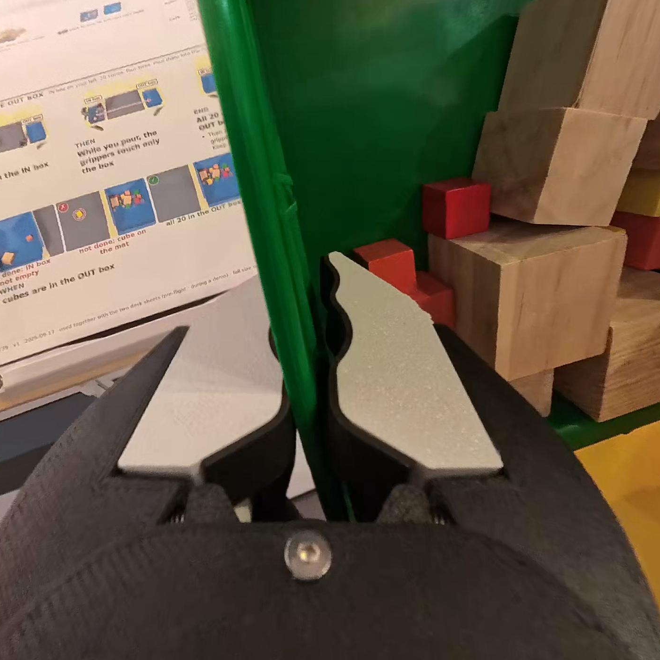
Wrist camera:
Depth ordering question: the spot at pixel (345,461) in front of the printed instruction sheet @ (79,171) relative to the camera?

yes

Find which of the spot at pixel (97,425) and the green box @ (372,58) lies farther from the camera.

the green box @ (372,58)

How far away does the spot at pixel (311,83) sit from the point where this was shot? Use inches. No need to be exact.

5 inches

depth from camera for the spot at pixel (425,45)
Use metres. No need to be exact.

0.14 metres

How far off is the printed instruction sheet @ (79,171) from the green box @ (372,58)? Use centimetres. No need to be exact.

23 centimetres

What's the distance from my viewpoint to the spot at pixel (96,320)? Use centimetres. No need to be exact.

24 centimetres

